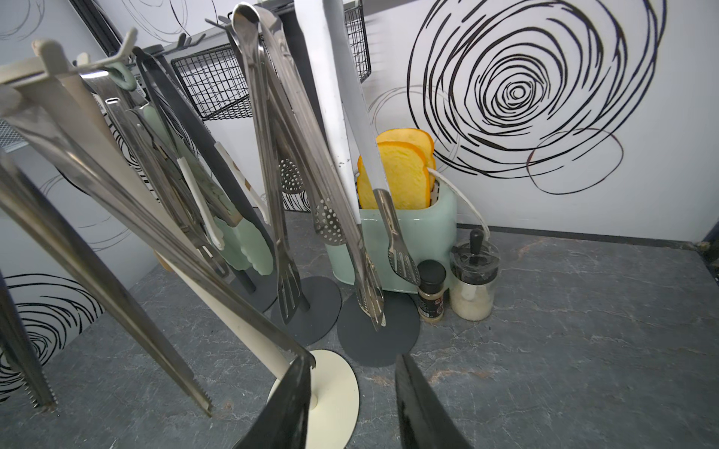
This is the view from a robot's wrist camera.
| axial distance tip to the small jar at pixel x=475, y=256 | 9 in |
| lateral gap to the small jar at pixel x=475, y=256 | Right 7 in |
